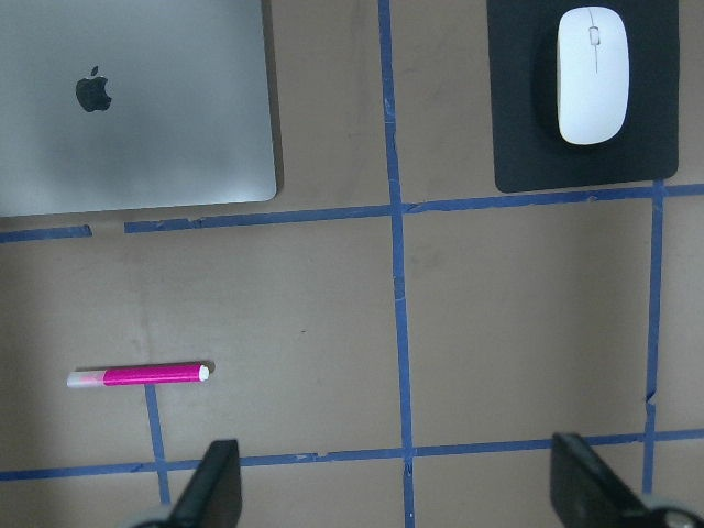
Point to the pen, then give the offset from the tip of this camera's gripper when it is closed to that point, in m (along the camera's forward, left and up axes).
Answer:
[138,375], offset (0.325, 0.217, -0.048)

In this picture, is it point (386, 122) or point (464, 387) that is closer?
point (386, 122)

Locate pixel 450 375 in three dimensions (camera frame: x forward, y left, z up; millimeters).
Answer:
(493, -93, -108)

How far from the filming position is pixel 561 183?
0.461 meters

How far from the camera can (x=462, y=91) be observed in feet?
1.470

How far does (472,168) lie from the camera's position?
1.507 feet

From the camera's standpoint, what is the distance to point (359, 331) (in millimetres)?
486

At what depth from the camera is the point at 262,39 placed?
1.433ft

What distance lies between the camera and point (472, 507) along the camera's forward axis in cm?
51.6

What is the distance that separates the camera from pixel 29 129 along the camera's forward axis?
0.449 metres

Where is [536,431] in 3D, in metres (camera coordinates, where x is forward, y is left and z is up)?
(0.502, -0.179, -0.165)

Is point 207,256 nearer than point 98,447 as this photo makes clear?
Yes

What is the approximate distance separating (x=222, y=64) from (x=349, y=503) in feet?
1.425

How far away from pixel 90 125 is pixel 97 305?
165 millimetres

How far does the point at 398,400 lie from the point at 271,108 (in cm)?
29.8

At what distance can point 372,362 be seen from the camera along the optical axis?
491 mm

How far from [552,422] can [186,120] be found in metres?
0.445
